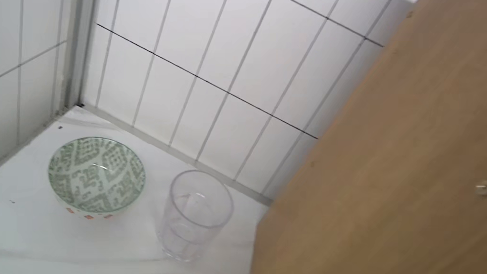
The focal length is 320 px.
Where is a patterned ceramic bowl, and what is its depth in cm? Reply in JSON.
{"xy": [97, 177], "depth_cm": 45.2}
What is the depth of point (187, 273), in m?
0.41
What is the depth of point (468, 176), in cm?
17.8
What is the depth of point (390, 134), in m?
0.27
